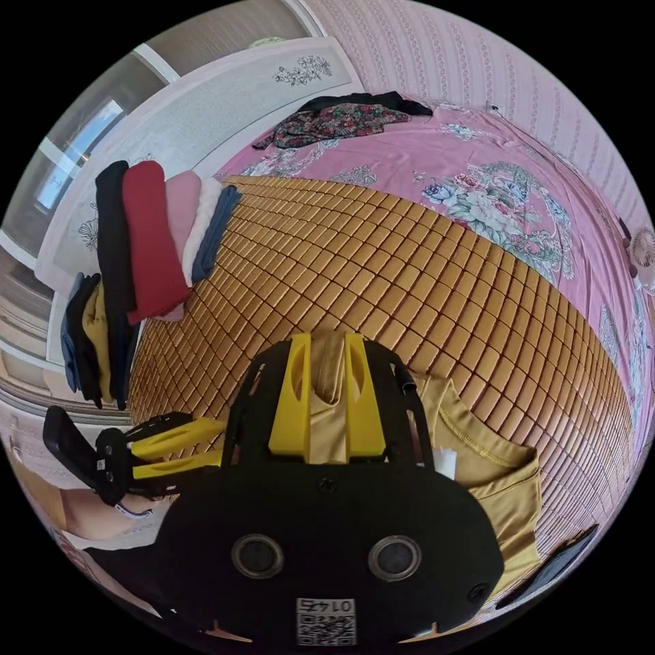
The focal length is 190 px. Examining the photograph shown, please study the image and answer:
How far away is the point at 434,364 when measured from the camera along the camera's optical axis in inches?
9.48

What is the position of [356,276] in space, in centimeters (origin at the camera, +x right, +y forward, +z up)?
(4.5, 31.0, 9.5)

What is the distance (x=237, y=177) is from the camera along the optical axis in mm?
596

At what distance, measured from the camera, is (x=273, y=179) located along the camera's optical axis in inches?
19.46

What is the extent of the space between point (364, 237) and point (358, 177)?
0.739 feet

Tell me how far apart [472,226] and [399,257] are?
0.592 feet

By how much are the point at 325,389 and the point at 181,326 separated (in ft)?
1.396

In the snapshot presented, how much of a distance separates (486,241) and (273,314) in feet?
1.390

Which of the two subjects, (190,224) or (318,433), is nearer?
(318,433)

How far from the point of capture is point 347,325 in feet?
0.953

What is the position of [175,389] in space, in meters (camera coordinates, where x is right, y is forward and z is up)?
(-0.375, 0.366, -0.137)

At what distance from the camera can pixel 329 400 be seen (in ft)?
0.824

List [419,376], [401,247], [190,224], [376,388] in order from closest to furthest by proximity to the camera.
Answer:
[376,388] → [419,376] → [401,247] → [190,224]

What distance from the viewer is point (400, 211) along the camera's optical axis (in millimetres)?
323

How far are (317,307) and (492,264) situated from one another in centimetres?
32.1

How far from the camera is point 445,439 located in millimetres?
205

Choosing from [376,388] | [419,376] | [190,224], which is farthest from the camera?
[190,224]

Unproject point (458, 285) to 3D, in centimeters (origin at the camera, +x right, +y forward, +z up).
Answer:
(20.5, 25.9, 7.6)

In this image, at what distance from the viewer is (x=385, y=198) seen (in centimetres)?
34.2

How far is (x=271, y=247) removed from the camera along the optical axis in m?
0.388

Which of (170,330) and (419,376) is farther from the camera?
(170,330)

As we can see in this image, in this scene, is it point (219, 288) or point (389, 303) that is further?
point (219, 288)

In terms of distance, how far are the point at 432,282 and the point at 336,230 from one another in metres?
0.210
